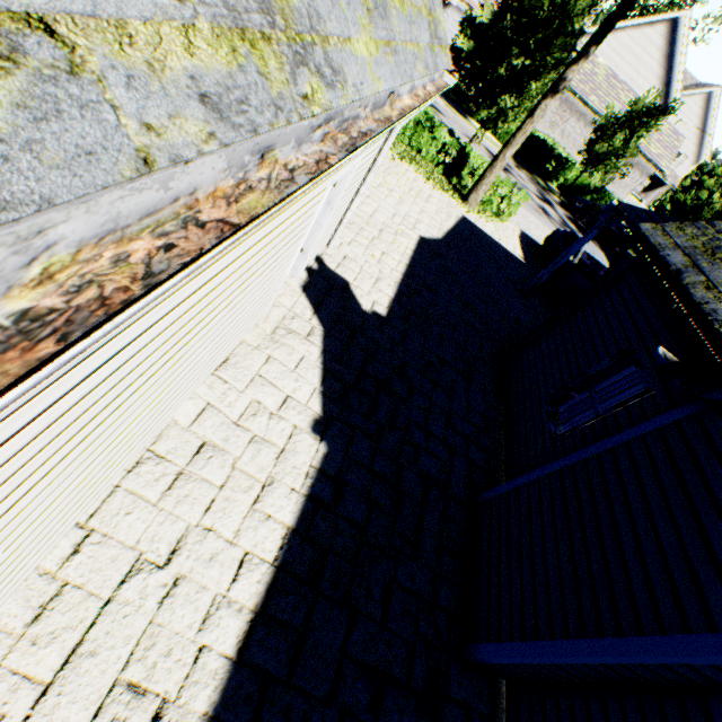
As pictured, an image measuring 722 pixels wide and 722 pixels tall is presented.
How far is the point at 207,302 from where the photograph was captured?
2.71 meters

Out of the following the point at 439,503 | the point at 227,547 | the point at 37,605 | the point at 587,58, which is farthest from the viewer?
the point at 587,58

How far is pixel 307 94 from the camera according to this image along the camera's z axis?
5.17 feet

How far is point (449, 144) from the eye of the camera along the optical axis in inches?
552

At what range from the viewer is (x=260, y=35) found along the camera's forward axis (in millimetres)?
1305

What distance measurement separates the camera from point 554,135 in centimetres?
2888

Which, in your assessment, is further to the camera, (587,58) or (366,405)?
(587,58)

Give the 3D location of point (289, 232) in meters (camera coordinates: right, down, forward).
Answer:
(-0.75, -1.34, 3.77)

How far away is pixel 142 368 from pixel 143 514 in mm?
1837

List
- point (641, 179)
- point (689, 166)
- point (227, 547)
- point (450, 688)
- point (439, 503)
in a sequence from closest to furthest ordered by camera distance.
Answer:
point (227, 547), point (450, 688), point (439, 503), point (641, 179), point (689, 166)

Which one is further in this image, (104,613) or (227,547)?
(227,547)

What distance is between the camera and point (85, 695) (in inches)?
102

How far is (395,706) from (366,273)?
262 inches

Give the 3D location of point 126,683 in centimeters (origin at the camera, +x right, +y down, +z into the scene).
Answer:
(-176, 243, 272)

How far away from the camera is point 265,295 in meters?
4.67

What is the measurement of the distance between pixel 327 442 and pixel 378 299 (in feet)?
11.6

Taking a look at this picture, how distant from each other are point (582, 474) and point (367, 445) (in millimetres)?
2638

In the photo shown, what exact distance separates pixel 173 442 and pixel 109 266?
11.2 ft

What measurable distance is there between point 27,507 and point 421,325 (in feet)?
21.5

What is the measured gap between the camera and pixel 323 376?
5422 millimetres

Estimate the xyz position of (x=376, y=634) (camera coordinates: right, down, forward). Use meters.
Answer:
(0.16, 2.86, 3.77)

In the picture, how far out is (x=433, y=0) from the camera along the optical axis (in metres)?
4.97

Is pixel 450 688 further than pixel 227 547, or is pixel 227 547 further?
pixel 450 688
